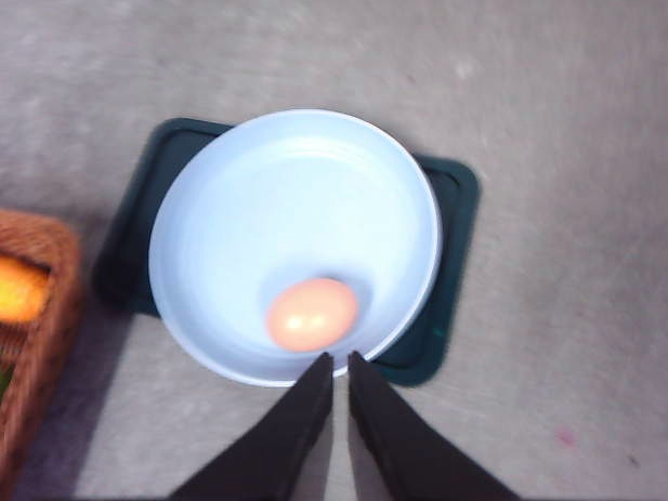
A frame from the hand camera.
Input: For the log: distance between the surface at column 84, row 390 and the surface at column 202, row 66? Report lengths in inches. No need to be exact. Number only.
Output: 11
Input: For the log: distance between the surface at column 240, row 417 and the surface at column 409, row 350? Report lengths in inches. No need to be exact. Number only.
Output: 5
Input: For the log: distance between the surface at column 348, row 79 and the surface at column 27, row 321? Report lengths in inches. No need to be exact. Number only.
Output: 12
